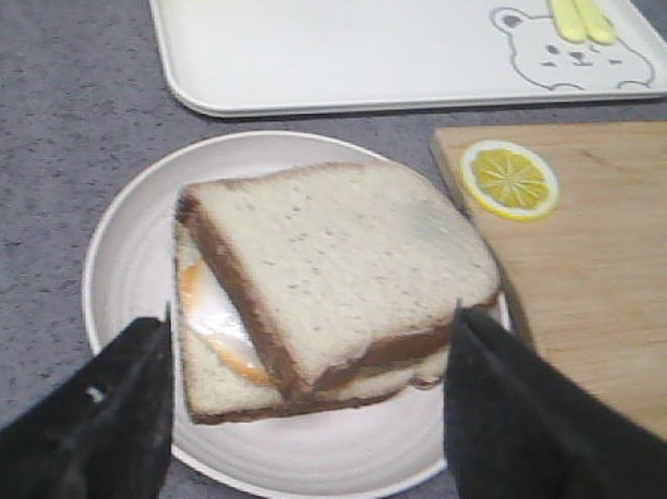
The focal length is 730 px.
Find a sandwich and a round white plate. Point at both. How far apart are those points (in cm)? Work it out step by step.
Sandwich: at (324, 274), depth ~ 31.6 cm
Round white plate: at (370, 453), depth ~ 31.9 cm
Offset in the image plane ~ 8.0 cm
Depth offset = 31.9 - 31.6 = 0.3 cm
Total distance = sqrt(offset in the image plane**2 + depth offset**2) = sqrt(8.0**2 + 0.3**2) = 8.0 cm
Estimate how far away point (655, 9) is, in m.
0.612
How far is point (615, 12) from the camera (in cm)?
59.0
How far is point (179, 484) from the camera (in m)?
0.303
